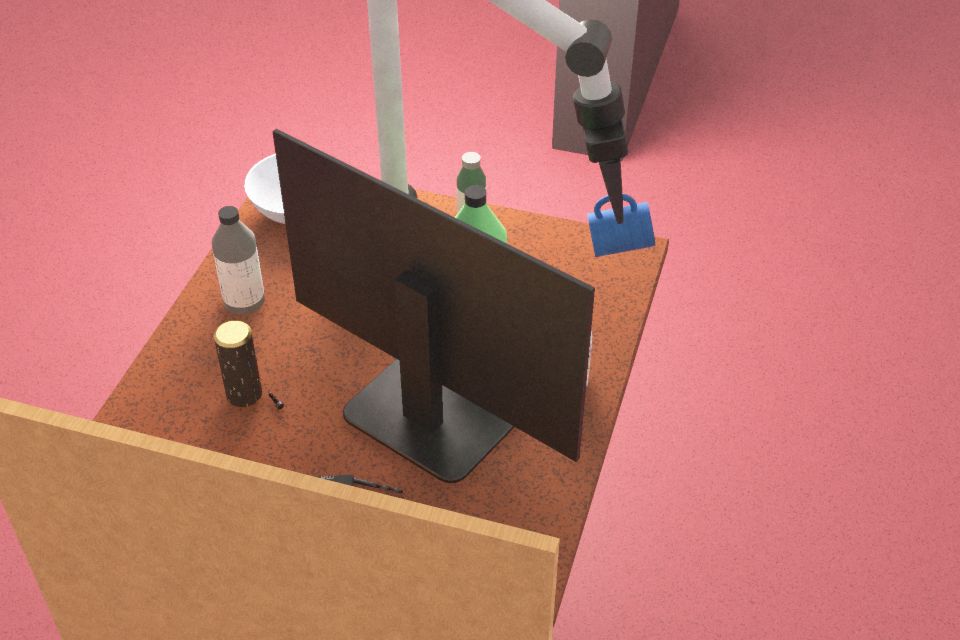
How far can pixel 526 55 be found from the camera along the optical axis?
12.061ft

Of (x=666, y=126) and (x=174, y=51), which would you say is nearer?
(x=666, y=126)

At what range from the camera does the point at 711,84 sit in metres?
3.571

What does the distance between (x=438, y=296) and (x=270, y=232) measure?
23.21 inches

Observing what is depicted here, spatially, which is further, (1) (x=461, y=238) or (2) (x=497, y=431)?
(2) (x=497, y=431)

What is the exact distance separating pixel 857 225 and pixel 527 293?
1856 millimetres

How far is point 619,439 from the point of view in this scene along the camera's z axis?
2.641m

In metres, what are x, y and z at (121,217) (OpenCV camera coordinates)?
(-0.901, -0.258, 3.152)

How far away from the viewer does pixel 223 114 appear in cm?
346.6

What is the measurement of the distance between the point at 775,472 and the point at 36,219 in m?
1.898

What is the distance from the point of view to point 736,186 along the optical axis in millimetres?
3243

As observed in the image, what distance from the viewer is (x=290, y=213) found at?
174.5cm

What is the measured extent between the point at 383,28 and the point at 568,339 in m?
0.546

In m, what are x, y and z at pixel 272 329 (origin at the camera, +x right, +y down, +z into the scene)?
(-0.324, 0.015, 1.959)

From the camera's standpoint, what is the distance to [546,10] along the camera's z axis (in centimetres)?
168.4

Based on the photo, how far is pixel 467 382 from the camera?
1711mm

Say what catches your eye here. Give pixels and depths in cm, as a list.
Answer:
- bottle (237, 264): 190.8 cm
- monitor (436, 317): 165.1 cm

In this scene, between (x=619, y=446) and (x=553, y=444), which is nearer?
(x=553, y=444)
